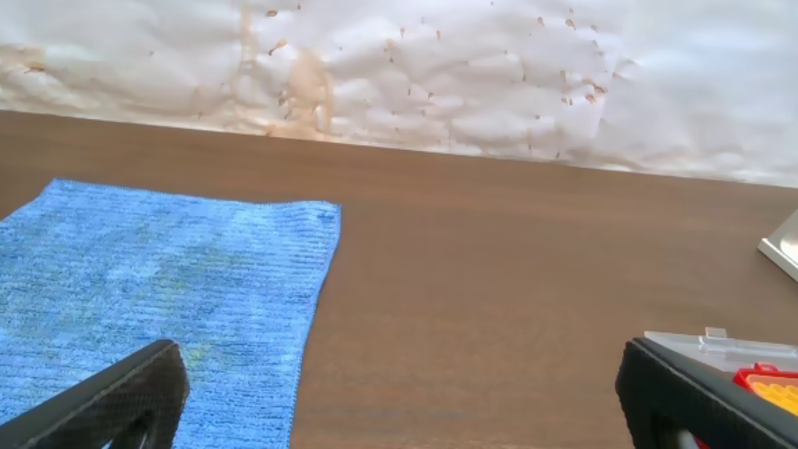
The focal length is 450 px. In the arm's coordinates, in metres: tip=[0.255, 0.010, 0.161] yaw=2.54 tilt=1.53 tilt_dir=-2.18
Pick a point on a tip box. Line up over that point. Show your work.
Tip box: pixel (788, 376)
Where the gripper would land: below the picture
Gap right in the picture ≈ 0.253 m
Gap up in the picture ≈ 0.137 m
Picture right, in the arm's axes = (cos(yaw), sin(yaw)) = (cos(2.54), sin(2.54)) = (-0.824, 0.566)
Picture up, in the arm's axes = (-sin(yaw), cos(yaw)) = (-0.566, -0.824)
Move = gap right × picture right + gap up × picture up = 0.253 × (-0.824, 0.566) + 0.137 × (-0.566, -0.824) = (-0.286, 0.030) m
Goal = tip + move = (0.255, 0.010) + (-0.286, 0.030) = (-0.031, 0.040) m
Length of the move = √((-0.286)² + 0.030²) = 0.288 m
Lined up before the move (within 0.02 m)? 0.288 ≥ 0.02, so no
